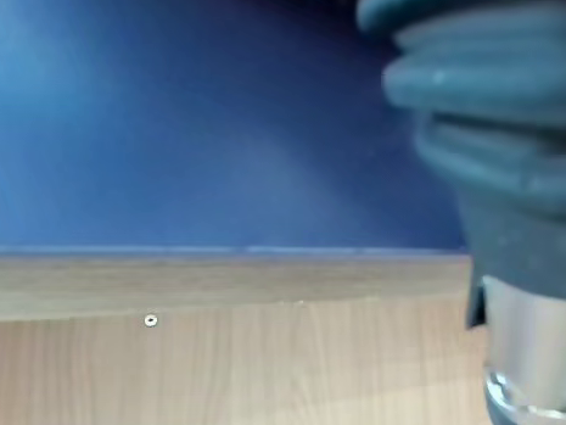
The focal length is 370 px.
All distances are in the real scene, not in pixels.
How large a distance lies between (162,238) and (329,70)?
0.054 metres

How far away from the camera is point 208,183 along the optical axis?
68mm

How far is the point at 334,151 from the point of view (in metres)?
0.079

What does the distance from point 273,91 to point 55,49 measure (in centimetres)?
3.9

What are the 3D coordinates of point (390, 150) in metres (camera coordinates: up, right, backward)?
(0.014, 0.025, -0.084)

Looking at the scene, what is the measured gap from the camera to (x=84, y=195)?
2.39 inches

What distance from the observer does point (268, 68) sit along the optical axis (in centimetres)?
8.1

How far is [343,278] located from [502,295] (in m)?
0.034

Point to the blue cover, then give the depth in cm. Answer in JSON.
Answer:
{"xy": [157, 102], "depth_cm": 7.0}

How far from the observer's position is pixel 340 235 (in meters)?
0.073

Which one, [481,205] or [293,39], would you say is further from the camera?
[293,39]

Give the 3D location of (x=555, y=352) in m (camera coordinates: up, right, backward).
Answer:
(-0.027, 0.053, -0.066)

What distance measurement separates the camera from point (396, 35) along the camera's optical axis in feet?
0.210

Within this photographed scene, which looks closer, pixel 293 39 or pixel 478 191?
pixel 478 191

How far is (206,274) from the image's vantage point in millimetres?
76

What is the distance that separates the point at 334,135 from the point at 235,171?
0.080ft

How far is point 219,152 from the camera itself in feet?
0.232

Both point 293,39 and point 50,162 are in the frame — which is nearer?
point 50,162
